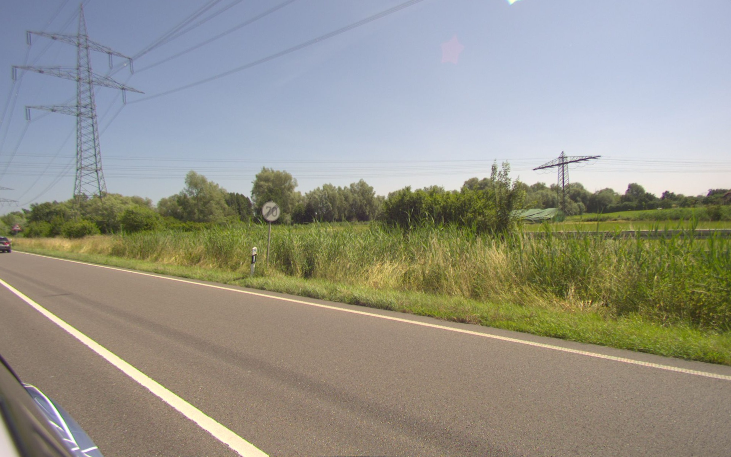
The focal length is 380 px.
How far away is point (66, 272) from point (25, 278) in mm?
1953

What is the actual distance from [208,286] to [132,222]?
40.1 m

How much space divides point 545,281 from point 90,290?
1147cm

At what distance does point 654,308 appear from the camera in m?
6.20

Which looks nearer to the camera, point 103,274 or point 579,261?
point 579,261

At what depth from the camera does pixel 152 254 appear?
2018 cm

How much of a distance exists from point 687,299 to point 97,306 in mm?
10717

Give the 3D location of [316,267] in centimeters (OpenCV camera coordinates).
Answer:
(-155, 140, 1346)

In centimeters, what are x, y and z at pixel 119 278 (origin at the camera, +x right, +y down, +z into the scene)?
(-821, 172, 1300)

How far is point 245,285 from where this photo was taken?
10462mm

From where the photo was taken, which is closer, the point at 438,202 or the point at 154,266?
the point at 154,266

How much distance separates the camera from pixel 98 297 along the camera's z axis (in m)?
9.10

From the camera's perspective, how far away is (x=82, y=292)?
395 inches

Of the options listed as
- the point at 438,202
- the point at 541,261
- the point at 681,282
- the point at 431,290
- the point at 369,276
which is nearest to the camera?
the point at 681,282

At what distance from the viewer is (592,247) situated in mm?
7734

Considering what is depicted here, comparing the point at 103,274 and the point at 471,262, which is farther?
the point at 103,274

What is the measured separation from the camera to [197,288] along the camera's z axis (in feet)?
34.0

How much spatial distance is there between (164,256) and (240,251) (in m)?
6.19

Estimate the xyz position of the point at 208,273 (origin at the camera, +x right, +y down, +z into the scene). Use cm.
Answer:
(-522, 153, 1309)

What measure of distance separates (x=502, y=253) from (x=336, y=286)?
4.11 meters

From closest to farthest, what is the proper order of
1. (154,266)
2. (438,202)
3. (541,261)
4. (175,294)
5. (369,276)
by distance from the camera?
(541,261)
(175,294)
(369,276)
(154,266)
(438,202)

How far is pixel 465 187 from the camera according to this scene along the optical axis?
17.6 meters

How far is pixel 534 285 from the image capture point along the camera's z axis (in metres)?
7.78
